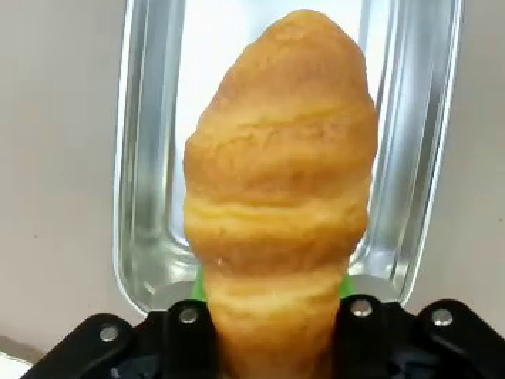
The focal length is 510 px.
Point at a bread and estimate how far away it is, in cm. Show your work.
Position in the image: (279, 153)
Edges: (183, 207), (364, 229)
Apparent span = √((364 − 183)² + (229 − 207)²) = 182 px
Physical span ≈ 3.9 cm
Depth = focal length × physical span ÷ apparent span = 510 × 3.9 ÷ 182 = 10.9 cm
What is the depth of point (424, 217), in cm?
20.3
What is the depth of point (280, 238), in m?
0.099
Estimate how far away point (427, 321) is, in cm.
9.7
